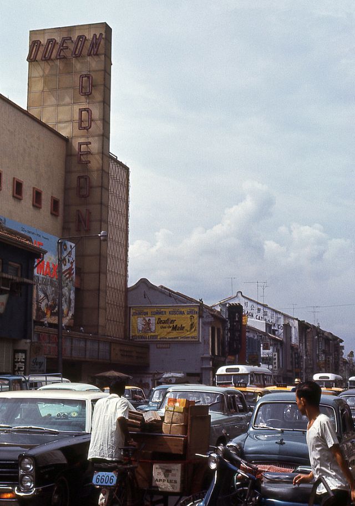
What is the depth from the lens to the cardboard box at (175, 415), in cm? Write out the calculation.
Edge pixels: (164, 416), (187, 416)
Real span across the line of sight ~ 31.1 cm
Span in pixels = 187 - 164 = 23 px
Focal length ~ 760 px
Depth = focal length * real span / span in pixels = 760 * 31.1 / 23 = 1027.7 cm
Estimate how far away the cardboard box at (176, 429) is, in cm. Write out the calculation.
Edge pixels: (162, 429), (187, 430)
Real span across the line of sight ~ 32.4 cm
Span in pixels = sqrt((187 - 162)**2 + (430 - 429)**2) = 25 px
Depth = focal length * real span / span in pixels = 760 * 32.4 / 25 = 985.0 cm
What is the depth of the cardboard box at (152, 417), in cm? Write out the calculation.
Edge pixels: (143, 417), (159, 415)
Real span across the line of sight ~ 21.4 cm
Span in pixels = sqrt((159 - 143)**2 + (417 - 415)**2) = 16 px
Depth = focal length * real span / span in pixels = 760 * 21.4 / 16 = 1016.5 cm
